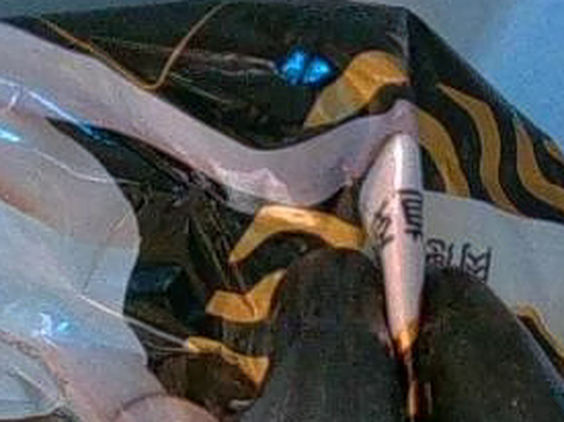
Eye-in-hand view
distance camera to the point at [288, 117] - 0.114 m
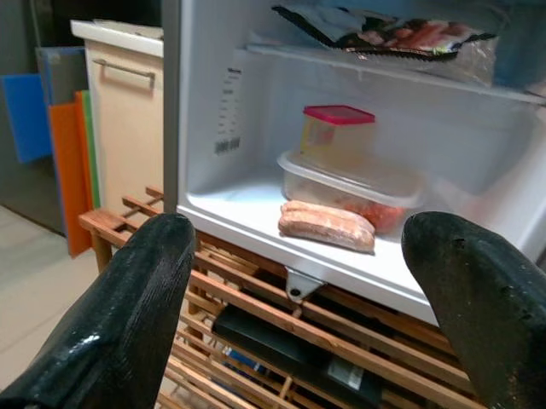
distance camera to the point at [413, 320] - 0.366 m
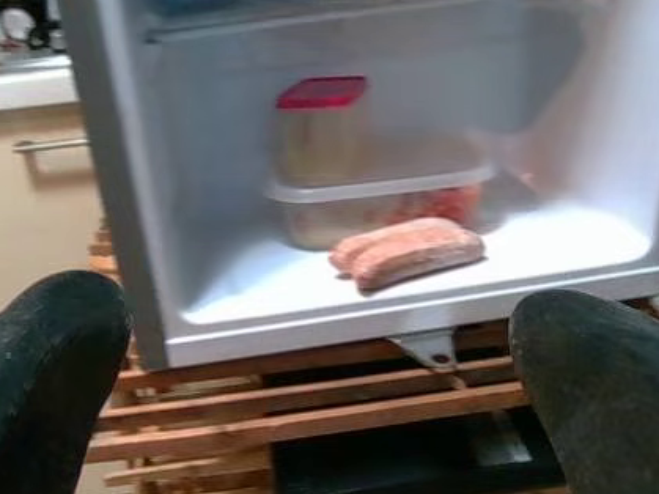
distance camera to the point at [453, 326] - 0.490 m
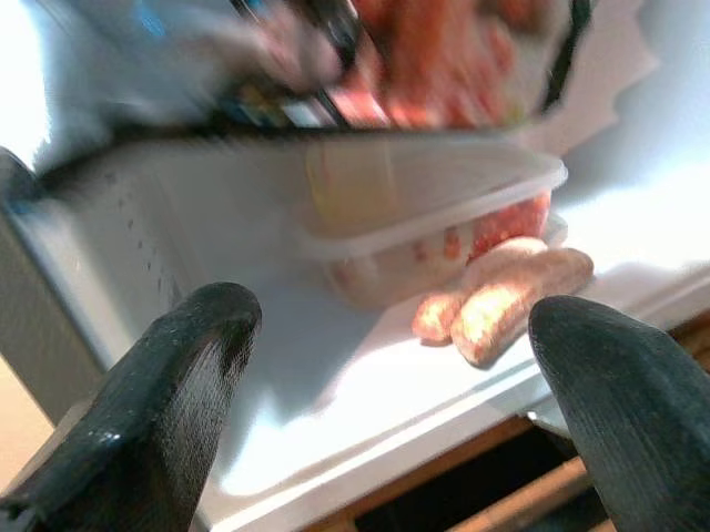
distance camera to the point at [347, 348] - 0.269 m
